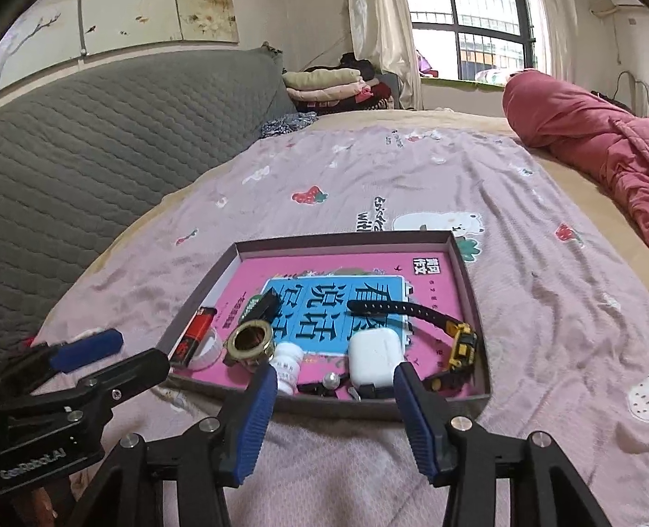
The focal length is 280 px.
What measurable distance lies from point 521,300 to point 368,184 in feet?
1.23

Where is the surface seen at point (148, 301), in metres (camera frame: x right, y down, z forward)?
(-0.261, 0.048, 0.358)

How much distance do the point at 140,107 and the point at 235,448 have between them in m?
1.01

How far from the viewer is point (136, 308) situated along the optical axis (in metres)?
0.35

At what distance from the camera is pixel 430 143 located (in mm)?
708

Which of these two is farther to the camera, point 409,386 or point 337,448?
point 337,448

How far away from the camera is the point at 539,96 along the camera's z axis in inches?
22.52

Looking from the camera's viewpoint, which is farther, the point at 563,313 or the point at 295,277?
the point at 295,277

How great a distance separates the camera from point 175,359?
0.23 metres

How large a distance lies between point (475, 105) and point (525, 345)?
284.6 cm

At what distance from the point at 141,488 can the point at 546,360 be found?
0.963 feet

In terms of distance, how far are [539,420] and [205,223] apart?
1.973 feet

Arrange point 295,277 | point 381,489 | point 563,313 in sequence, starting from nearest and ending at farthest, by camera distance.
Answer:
point 381,489
point 563,313
point 295,277

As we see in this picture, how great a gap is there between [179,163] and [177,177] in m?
0.05

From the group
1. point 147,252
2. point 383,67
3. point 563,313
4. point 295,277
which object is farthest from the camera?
point 383,67

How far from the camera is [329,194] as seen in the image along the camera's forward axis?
544 millimetres

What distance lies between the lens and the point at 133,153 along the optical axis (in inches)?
26.17

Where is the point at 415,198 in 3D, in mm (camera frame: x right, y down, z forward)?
(162, -120, 481)

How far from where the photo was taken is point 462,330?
183 millimetres

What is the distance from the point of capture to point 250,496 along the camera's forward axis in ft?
0.49

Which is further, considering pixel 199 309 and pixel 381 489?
pixel 199 309

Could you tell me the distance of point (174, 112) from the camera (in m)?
0.81

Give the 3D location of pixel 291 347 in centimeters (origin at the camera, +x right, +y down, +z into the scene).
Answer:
(-2.8, 6.8, 22.3)
